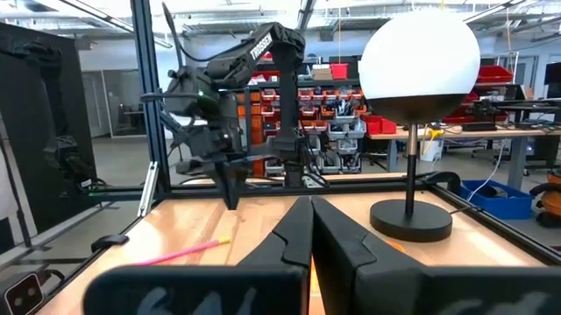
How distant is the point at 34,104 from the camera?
2320 millimetres

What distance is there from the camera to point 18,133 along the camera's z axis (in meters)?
2.178

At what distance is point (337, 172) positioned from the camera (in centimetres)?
235.5

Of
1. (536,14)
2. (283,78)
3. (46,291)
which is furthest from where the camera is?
(536,14)

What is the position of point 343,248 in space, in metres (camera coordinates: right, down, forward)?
(0.014, 0.021, 0.067)

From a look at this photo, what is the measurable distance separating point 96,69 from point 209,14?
208.1 centimetres

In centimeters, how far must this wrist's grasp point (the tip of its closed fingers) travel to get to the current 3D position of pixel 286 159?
62.7

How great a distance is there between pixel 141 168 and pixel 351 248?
3.795 meters

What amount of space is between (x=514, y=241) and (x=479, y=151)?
4.570 metres

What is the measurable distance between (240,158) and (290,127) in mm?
269

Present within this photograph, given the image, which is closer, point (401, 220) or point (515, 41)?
point (401, 220)

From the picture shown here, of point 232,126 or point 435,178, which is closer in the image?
point 232,126

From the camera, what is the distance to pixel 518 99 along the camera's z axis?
11.436 feet

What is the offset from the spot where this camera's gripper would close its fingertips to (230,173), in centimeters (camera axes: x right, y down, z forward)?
(-9.5, 0.6, 35.6)

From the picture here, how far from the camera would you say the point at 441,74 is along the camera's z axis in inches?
17.55

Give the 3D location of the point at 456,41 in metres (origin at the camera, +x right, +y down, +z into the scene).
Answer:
(0.272, -0.183, 0.439)

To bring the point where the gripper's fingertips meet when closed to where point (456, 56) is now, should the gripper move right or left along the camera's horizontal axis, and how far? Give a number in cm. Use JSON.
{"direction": "right", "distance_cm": 26.2}

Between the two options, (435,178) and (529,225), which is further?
(529,225)

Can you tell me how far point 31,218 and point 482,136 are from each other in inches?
146.01

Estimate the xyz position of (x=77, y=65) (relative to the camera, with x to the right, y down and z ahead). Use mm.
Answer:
(-1942, -891, 2678)

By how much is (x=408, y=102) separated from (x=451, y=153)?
4454 millimetres

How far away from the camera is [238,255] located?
19.13 inches

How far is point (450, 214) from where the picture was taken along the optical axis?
0.564m

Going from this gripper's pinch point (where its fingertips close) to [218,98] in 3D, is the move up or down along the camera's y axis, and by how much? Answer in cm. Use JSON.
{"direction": "up", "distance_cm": 11.8}

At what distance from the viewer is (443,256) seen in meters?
0.464

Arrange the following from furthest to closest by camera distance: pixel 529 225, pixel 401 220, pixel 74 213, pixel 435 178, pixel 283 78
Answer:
pixel 74 213 → pixel 529 225 → pixel 435 178 → pixel 283 78 → pixel 401 220

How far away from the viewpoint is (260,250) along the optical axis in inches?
2.54
